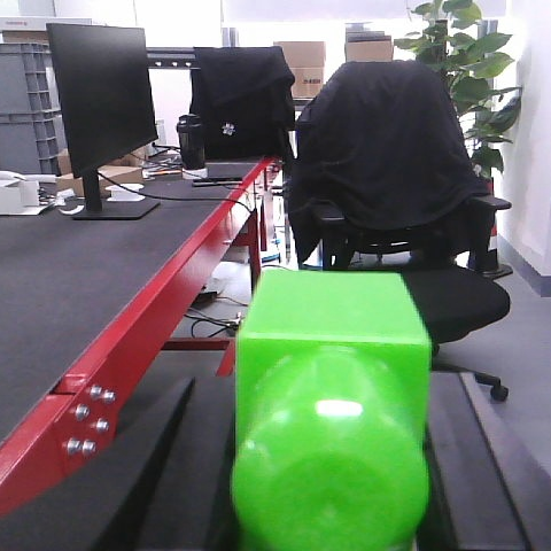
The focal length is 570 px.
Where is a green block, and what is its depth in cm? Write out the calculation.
Pixel: (332, 328)
Endpoints: (234, 409), (427, 412)
Apparent size = sqrt((427 - 234)^2 + (412 - 409)^2) = 193 px
Physical size ≈ 3.0 cm
Depth = focal length * physical size / apparent size = 570 * 3.0 / 193 = 8.9 cm
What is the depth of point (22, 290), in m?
1.00
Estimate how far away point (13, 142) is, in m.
1.85
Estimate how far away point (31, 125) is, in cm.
183.6
